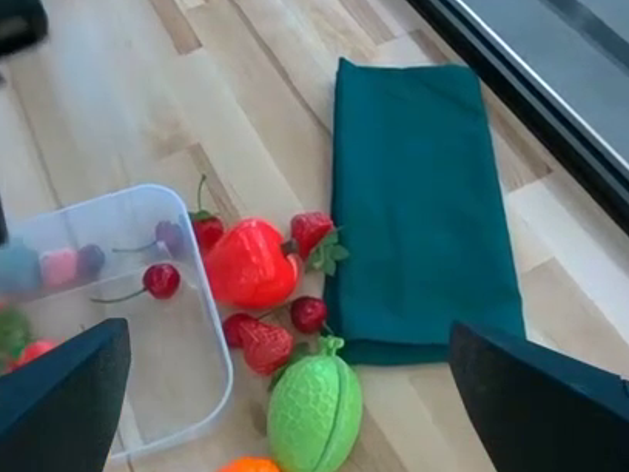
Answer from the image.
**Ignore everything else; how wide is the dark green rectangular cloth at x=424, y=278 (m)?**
about 0.119 m

